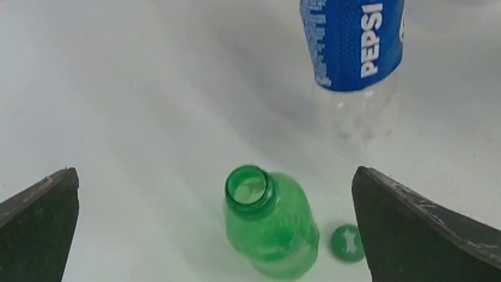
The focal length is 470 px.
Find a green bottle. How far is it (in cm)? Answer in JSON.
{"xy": [272, 227], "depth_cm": 28.3}
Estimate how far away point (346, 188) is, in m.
0.411
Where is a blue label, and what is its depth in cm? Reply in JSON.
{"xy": [354, 24], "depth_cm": 27.9}
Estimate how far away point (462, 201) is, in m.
0.381
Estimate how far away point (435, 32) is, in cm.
45.7
